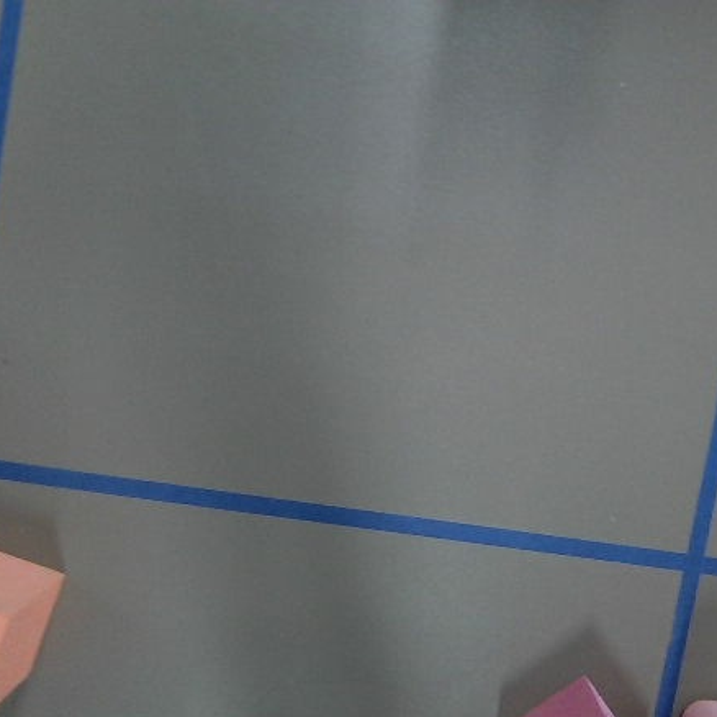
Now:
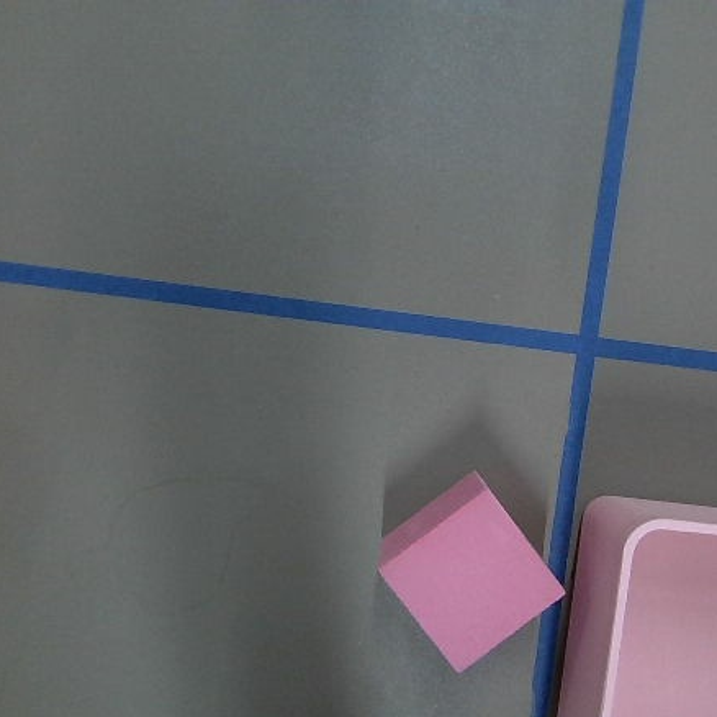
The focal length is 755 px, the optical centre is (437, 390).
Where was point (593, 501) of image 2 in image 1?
[692, 705]
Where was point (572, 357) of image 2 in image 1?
[678, 574]
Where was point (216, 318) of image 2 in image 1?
[350, 533]
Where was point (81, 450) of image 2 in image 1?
[220, 651]
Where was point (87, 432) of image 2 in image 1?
[226, 635]
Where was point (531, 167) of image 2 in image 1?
[650, 400]
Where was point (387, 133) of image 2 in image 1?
[516, 366]
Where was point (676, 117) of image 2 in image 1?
out of view
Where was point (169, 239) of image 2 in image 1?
[308, 461]
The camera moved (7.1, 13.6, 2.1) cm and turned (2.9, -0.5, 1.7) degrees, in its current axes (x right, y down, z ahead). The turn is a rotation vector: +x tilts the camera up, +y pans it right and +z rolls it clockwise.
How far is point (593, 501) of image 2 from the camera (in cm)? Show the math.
In image 1: (692, 705)
Lens distortion: small
Without the rotation = (692, 705) rotated by (-2.9, 0.5, -1.7) degrees = (715, 744)
Disparity in y = 744 - 501 = 243 px
Pixels from centre = 744 - 390 = 354 px
Depth = (focal length · move down - pixels from centre · move ahead) / disparity = (755 · 13.6 - 354 · 2.1) / 243 = (10268 - 743.4) / 243 = 9524.6 / 243 = 39.2 cm
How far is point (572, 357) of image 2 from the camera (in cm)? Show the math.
In image 1: (678, 574)
Lens distortion: small
Without the rotation = (678, 574) rotated by (-2.9, 0.5, -1.7) degrees = (695, 608)
Disparity in y = 608 - 357 = 251 px
Pixels from centre = 608 - 390 = 218 px
Depth = (focal length · move down - pixels from centre · move ahead) / disparity = (755 · 13.6 - 218 · 2.1) / 251 = (10268 - 457.8) / 251 = 9810.2 / 251 = 39.1 cm
